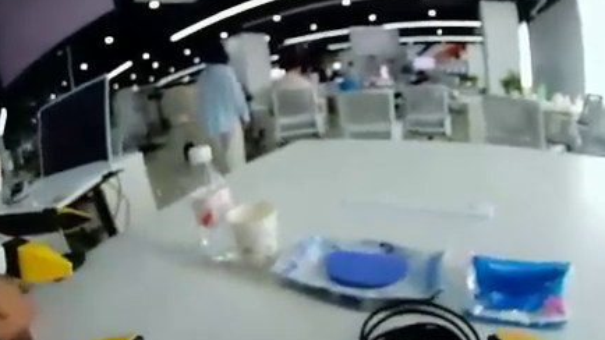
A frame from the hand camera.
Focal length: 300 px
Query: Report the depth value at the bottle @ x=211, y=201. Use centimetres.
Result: Roughly 40.3 cm
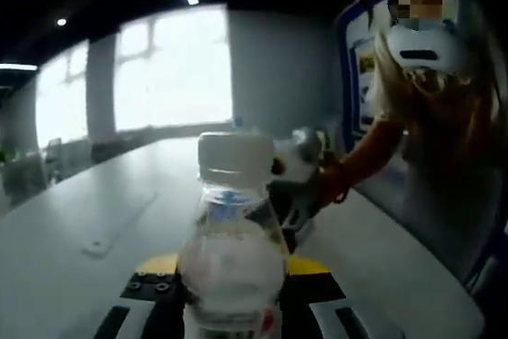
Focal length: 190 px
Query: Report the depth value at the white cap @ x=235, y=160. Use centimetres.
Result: Roughly 7.1 cm
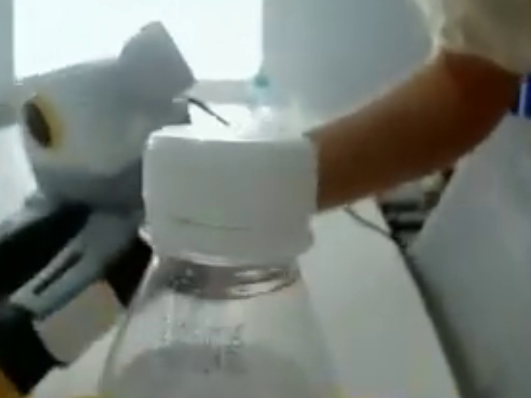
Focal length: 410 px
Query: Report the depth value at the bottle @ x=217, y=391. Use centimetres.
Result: Roughly 7.3 cm
